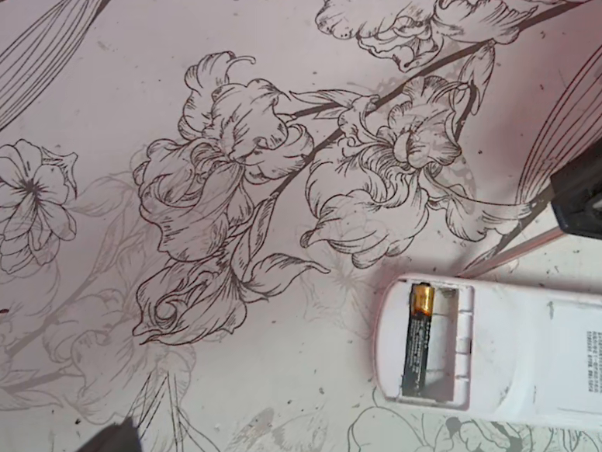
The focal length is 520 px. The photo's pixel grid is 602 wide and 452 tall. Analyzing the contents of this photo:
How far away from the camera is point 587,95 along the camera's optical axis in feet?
0.847

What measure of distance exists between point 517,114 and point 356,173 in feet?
0.302

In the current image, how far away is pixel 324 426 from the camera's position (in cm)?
24.9

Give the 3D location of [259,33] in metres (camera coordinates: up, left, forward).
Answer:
(0.102, 0.022, 0.291)

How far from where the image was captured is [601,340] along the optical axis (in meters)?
0.222

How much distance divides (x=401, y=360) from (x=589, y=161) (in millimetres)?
117

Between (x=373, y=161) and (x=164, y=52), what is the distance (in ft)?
0.421

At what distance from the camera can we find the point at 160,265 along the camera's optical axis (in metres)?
0.274

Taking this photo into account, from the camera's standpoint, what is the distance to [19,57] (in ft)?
1.005

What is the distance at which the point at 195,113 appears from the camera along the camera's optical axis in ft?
0.941

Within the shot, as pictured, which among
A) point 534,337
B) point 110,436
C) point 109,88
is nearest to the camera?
point 110,436

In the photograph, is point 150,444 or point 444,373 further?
point 150,444

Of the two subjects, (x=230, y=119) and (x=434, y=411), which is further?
(x=230, y=119)

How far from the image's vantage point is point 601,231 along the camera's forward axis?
0.188 meters

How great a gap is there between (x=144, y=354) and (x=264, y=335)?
55 millimetres

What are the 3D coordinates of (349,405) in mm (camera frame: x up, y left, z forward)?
(-75, -24, 249)

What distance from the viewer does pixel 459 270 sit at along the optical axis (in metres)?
0.252

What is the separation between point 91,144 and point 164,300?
86 millimetres

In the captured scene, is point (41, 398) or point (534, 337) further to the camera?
point (41, 398)

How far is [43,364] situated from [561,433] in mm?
239

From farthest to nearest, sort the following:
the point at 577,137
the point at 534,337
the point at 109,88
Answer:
the point at 109,88, the point at 577,137, the point at 534,337

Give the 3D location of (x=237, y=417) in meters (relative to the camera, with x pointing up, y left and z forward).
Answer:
(-0.079, 0.025, 0.256)

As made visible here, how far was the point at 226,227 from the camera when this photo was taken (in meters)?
0.273
